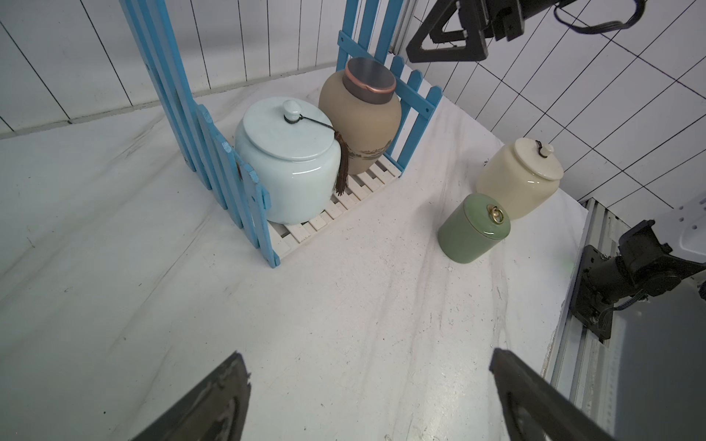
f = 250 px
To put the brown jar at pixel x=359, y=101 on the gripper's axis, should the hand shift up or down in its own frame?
up
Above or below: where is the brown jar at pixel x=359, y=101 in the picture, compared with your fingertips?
above
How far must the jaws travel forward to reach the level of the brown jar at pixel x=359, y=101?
29.2 centimeters
